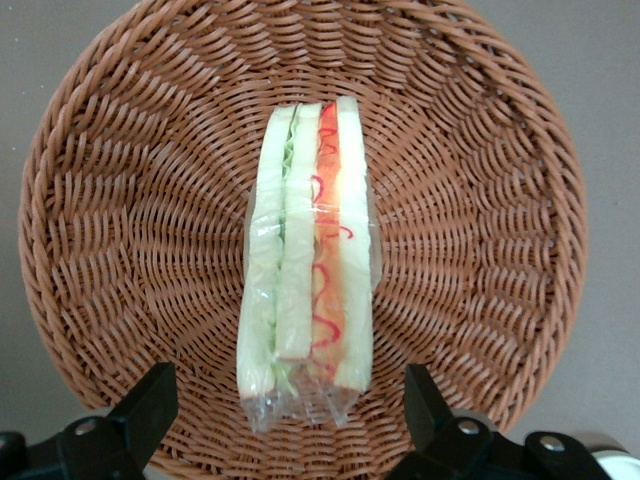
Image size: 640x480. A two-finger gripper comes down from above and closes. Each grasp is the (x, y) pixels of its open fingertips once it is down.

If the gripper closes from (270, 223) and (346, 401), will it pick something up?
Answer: No

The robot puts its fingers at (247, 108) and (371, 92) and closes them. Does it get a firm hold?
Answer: No

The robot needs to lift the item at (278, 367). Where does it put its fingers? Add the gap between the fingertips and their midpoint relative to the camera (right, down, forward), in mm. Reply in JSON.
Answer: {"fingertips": [[226, 253], [402, 254]], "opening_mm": 74, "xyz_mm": [-4, 3, 162]}

